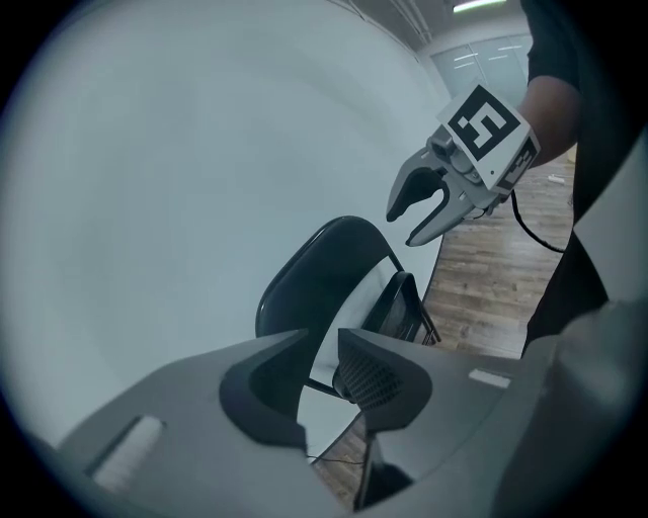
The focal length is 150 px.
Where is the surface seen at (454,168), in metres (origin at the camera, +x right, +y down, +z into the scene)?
(0.156, -0.104, 0.132)

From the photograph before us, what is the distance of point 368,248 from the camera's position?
1.406 feet

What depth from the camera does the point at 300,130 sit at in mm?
309

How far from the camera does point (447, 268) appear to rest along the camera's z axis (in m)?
0.963

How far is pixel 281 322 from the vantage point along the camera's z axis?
30.0 cm

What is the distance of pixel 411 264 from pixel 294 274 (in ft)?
2.156

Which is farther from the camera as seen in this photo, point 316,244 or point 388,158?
point 388,158

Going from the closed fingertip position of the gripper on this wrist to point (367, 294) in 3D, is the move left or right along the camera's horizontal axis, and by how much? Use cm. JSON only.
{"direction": "right", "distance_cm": 14.6}

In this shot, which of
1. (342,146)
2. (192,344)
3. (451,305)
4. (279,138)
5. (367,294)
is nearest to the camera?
(192,344)

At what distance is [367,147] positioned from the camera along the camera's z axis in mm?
456

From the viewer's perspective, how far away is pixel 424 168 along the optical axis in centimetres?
17.4

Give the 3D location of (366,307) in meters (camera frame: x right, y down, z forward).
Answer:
(0.153, 0.178, 0.507)

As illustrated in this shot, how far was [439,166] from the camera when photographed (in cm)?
15.1

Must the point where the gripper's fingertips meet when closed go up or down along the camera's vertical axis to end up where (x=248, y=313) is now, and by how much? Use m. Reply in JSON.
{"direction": "down", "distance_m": 0.062}

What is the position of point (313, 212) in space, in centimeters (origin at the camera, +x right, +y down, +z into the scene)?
(-2.1, -10.3, 35.7)

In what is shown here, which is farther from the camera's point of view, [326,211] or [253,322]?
[326,211]

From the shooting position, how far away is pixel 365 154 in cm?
45.2

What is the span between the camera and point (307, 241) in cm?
35.0

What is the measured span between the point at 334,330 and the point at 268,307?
23.3cm

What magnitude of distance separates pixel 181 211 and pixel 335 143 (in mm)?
409

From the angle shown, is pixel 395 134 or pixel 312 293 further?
pixel 395 134

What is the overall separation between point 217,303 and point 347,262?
0.306 meters

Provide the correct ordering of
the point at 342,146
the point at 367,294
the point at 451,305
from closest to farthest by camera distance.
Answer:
the point at 342,146, the point at 367,294, the point at 451,305

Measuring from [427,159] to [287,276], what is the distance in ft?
1.033

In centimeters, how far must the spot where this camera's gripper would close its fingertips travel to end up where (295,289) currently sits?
21.8

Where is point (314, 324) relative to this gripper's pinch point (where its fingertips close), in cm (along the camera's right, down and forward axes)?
(-2.6, 11.0, 23.6)

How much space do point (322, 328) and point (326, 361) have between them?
16.0cm
